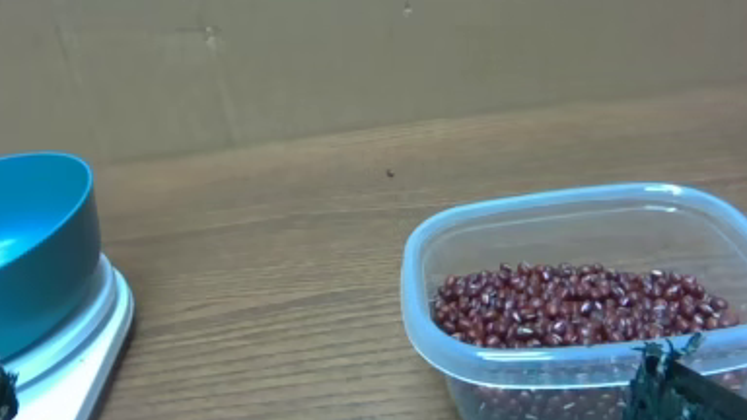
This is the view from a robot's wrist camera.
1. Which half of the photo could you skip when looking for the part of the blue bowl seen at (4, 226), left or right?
Right
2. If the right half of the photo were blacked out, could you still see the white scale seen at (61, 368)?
Yes
